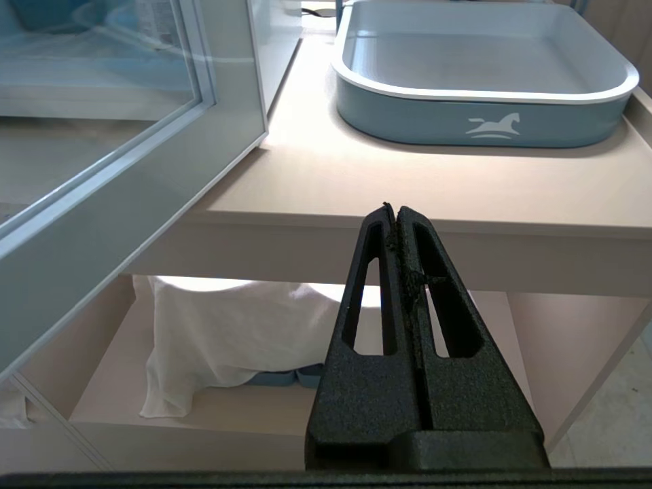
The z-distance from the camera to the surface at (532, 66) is 23.8 in.
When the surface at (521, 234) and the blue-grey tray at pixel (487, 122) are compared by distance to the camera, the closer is the surface at (521, 234).
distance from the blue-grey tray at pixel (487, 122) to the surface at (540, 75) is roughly 8.6 in
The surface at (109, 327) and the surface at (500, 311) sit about 31.2 in from each other.
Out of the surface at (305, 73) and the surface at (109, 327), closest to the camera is the surface at (305, 73).
